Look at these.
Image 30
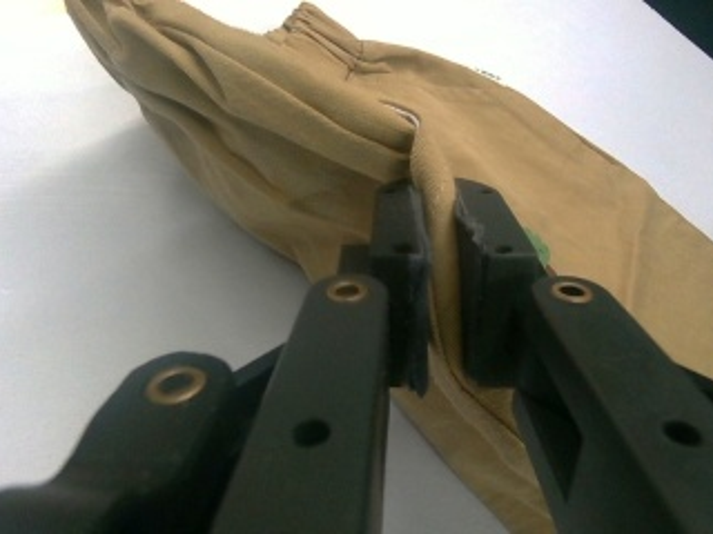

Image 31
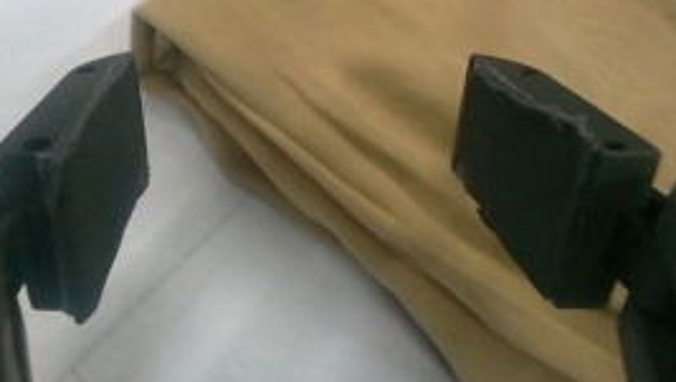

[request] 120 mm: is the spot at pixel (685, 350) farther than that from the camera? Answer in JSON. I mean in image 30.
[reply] {"value": true}
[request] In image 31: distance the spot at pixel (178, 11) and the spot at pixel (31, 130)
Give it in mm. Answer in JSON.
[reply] {"value_mm": 55}
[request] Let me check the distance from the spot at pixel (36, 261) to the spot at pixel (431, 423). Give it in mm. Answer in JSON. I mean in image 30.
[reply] {"value_mm": 144}
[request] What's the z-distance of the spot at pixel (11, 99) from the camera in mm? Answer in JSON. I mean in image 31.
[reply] {"value_mm": 139}
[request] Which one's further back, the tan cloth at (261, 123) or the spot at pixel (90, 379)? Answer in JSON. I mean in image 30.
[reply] {"value": "spot at pixel (90, 379)"}
